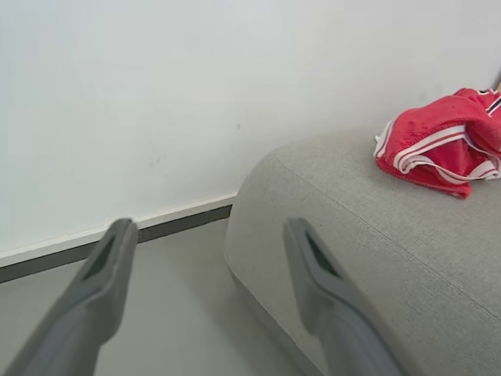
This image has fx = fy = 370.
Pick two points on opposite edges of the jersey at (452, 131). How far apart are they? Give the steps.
Physical span ≈ 11.3 cm
Edges: (439, 99), (473, 180)
Apparent span = √((473 − 439)² + (180 − 99)²) = 88 px
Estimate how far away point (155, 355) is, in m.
0.616
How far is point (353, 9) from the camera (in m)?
0.798
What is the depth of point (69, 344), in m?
0.069
